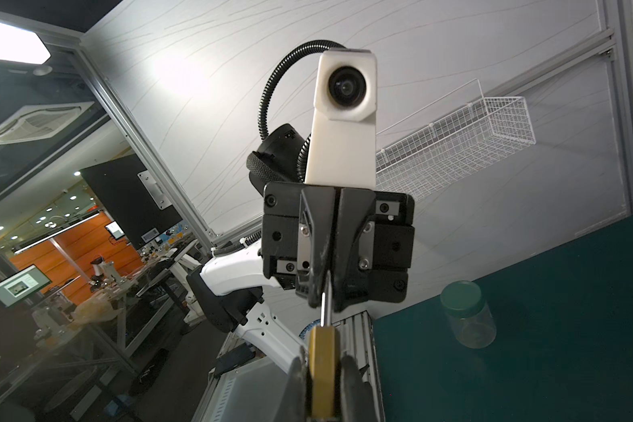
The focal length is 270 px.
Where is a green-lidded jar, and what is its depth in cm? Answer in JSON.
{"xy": [464, 305], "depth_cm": 53.9}
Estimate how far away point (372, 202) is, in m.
0.157
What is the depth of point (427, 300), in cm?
74.8
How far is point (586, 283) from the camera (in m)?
0.572
